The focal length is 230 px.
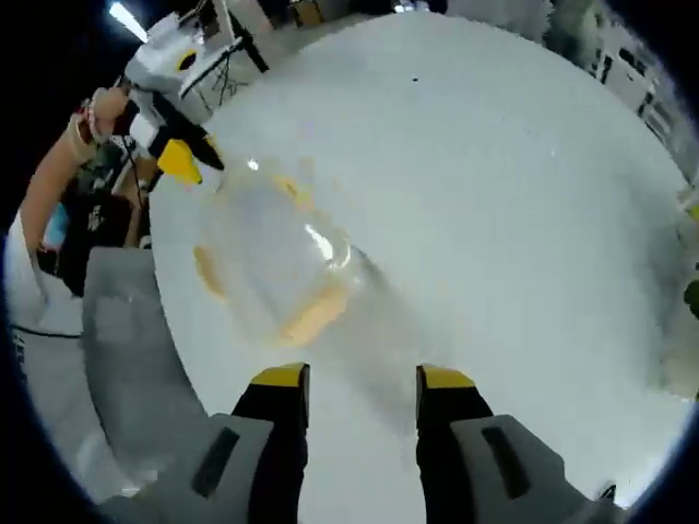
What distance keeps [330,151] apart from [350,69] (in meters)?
0.253

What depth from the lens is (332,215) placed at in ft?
0.810

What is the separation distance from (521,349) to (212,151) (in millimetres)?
369

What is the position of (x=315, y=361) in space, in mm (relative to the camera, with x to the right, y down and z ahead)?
(-42, 94, 210)

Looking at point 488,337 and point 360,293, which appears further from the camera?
point 360,293

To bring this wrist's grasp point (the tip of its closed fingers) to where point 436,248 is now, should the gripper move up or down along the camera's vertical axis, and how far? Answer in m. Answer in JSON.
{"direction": "up", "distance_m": 0.072}

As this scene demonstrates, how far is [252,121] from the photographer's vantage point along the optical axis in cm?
36.2

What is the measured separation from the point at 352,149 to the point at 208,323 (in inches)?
11.81

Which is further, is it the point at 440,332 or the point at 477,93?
the point at 477,93

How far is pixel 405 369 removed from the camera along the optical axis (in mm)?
186

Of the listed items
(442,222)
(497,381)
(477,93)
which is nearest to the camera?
(497,381)

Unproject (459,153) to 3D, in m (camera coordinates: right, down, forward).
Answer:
(0.117, -0.131, 0.228)

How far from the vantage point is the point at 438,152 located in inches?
9.26

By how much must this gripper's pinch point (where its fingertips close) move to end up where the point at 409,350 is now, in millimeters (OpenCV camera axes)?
(33, 19, 62)

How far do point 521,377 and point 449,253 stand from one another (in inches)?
5.44

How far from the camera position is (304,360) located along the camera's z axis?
212 millimetres

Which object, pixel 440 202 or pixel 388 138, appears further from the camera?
pixel 388 138

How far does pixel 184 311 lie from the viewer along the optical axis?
28.1cm

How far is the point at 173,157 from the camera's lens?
0.439 feet

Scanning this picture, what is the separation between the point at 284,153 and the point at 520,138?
332mm

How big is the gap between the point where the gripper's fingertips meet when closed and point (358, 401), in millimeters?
93

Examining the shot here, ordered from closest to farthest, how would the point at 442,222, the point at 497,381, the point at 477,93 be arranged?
the point at 497,381, the point at 442,222, the point at 477,93

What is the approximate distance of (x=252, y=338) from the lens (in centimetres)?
23.4

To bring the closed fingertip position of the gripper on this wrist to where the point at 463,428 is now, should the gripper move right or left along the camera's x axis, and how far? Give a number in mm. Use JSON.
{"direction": "right", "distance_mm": 20}

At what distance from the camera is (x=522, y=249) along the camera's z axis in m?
0.184

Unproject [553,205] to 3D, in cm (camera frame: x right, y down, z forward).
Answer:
(21.7, -6.7, 18.3)

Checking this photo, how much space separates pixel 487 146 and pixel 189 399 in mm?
544
